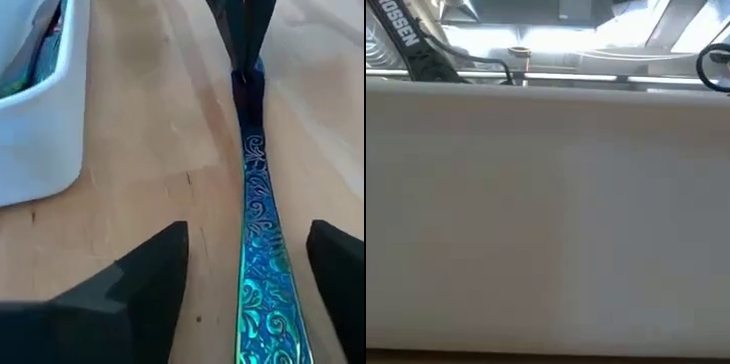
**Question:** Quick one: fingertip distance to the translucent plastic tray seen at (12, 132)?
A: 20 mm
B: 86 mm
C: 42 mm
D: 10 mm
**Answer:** B

